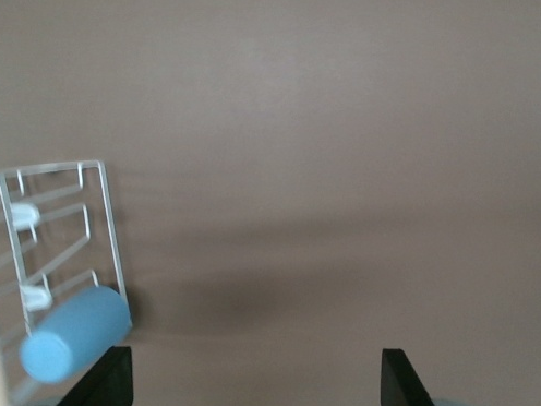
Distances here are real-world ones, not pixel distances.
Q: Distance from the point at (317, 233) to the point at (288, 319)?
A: 0.125 meters
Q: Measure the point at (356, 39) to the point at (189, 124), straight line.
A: 0.231 meters
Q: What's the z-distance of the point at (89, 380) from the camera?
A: 0.130 meters
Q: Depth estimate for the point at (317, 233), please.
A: 0.552 meters
